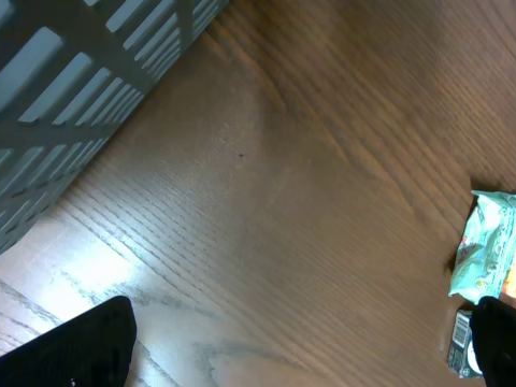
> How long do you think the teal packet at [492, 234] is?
10.9 centimeters
